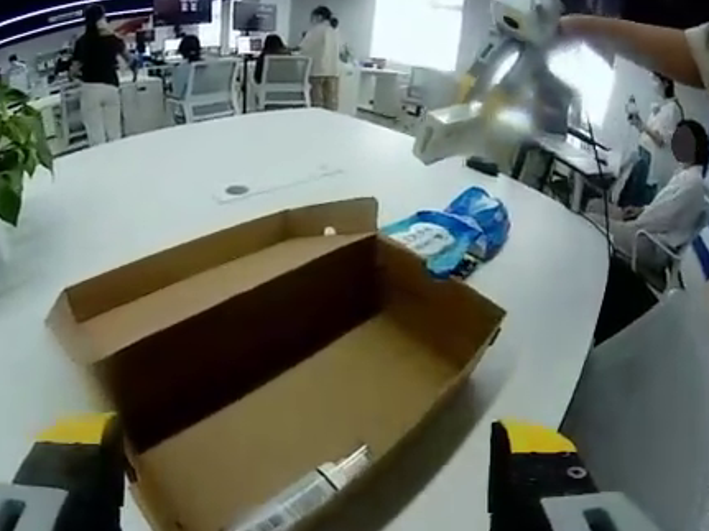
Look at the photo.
Q: Give me the range from the camera to the spot at pixel (295, 359).
A. 156 mm
B. 314 mm
A: B.
Q: depth from camera for the spot at pixel (454, 530)
A. 410 mm
B. 199 mm
A: B.
Q: Give the depth of the spot at pixel (96, 429) relative to the camera.
A. 131 mm
B. 73 mm
A: B.
Q: What's the distance from my viewpoint to the spot at pixel (217, 222)?
A. 302 mm
B. 496 mm
A: B.
Q: What distance is the spot at pixel (362, 83) from the camera at?
A. 1921 mm
B. 4225 mm
C. 2848 mm
A: B.
Q: In this image, is the spot at pixel (566, 467) over 56 mm away from the camera?
A. No
B. Yes
A: B.
Q: What distance separates the spot at pixel (558, 36) from the camera?
A. 292 mm
B. 62 mm
C. 135 mm
D. 29 mm
A: A.
Q: how far is the spot at pixel (566, 467) from the spot at pixel (362, 83) in real life
A. 8458 mm
B. 4853 mm
A: B.
